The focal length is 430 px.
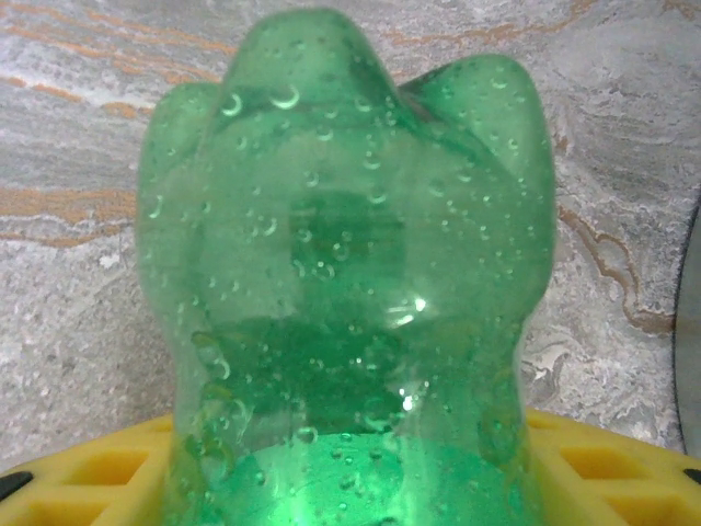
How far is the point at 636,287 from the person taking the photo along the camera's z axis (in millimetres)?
121

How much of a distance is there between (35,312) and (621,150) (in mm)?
153

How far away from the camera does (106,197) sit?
93 millimetres

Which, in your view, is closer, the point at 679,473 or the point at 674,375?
the point at 679,473

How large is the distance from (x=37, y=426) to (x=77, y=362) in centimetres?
1.5

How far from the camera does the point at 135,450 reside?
0.236 feet

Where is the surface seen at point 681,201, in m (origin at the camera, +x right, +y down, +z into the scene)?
(0.097, -0.018, 0.124)

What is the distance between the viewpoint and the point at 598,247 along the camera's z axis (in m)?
0.119

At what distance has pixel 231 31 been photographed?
3.91 inches

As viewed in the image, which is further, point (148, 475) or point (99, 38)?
point (99, 38)

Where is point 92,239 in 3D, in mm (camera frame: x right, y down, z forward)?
(-57, -5, 93)

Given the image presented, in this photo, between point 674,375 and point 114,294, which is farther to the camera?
point 674,375

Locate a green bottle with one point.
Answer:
[351, 274]

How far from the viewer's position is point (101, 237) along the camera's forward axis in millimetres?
93

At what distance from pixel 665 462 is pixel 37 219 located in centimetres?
12.4

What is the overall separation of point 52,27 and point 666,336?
175 mm

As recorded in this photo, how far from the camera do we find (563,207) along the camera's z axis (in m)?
0.117

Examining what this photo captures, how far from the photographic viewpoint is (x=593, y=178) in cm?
11.9
